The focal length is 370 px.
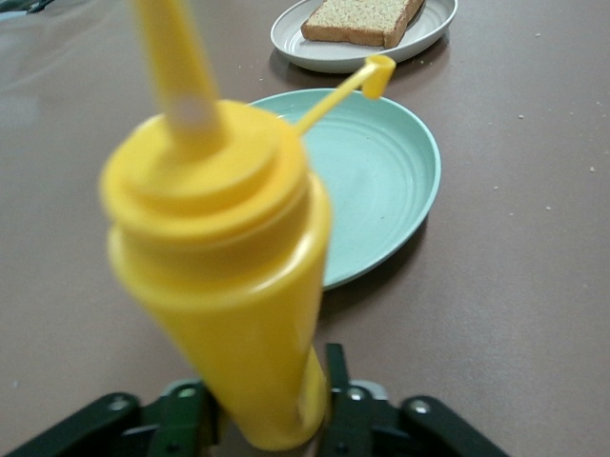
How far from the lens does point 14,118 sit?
1.505 ft

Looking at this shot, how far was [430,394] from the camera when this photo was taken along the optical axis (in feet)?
0.565

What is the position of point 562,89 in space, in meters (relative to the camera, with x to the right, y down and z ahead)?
(0.206, -0.114, 0.294)

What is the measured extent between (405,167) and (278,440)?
187 millimetres

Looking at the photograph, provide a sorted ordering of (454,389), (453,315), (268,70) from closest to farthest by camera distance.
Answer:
(454,389) → (453,315) → (268,70)

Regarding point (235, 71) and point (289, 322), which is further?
point (235, 71)

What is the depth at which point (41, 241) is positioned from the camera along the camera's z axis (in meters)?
0.298

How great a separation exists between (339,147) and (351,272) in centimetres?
13.4

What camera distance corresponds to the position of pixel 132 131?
383 mm

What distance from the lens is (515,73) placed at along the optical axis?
0.320 metres

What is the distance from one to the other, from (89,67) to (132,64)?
0.076 m

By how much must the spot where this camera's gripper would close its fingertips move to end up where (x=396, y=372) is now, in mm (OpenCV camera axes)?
(55, 11, 18)

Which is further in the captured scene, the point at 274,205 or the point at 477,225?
the point at 477,225

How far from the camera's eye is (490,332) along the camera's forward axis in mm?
185

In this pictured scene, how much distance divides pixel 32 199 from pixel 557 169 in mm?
431

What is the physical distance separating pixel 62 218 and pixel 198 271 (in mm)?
310

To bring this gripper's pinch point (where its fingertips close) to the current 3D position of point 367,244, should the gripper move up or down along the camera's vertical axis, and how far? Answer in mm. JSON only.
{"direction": "up", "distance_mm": 51}

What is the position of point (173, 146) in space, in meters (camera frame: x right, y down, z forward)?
(-0.024, -0.015, 0.066)

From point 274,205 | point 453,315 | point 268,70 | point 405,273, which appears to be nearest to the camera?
point 274,205

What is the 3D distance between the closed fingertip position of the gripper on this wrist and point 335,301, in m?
0.059

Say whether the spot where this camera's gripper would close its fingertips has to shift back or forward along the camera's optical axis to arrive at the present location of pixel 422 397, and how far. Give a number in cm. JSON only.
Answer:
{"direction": "back", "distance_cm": 5.4}

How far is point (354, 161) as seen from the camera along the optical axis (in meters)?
0.278

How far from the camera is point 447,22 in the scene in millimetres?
348

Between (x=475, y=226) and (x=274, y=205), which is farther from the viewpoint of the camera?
(x=475, y=226)

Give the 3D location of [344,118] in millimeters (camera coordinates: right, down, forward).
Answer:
(30, -91, 302)

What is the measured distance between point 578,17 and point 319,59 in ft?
0.840

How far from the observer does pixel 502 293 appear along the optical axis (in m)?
0.197
